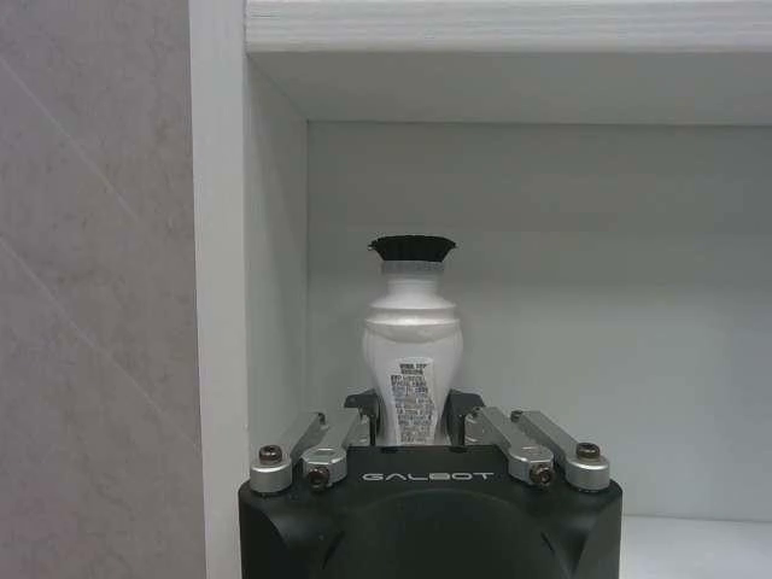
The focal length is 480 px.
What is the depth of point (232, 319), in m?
0.161
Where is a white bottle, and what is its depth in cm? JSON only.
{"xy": [411, 344], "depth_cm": 18.6}
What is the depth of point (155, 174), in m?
0.249
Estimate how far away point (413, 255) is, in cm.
19.3
